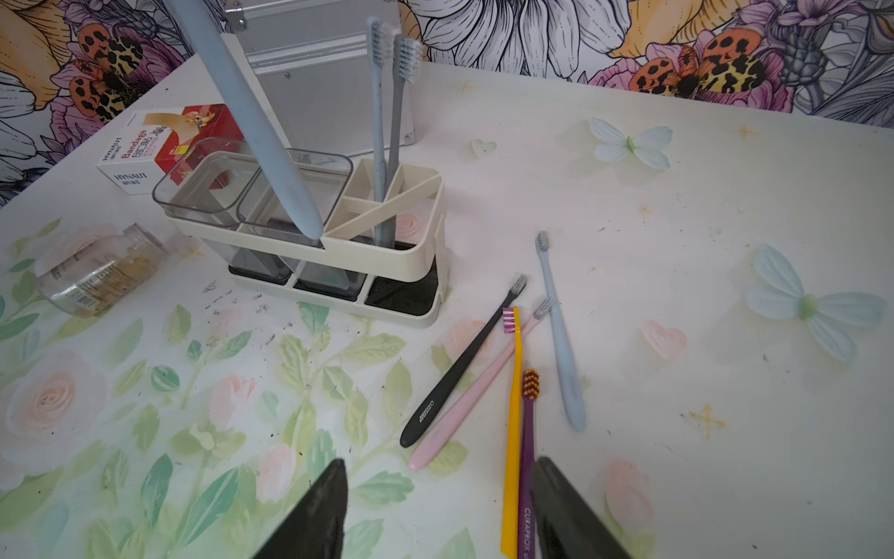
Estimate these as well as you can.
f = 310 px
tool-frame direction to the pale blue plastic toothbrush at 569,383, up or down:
down
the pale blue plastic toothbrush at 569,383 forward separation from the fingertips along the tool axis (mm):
144
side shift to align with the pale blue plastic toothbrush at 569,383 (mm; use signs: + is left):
-110
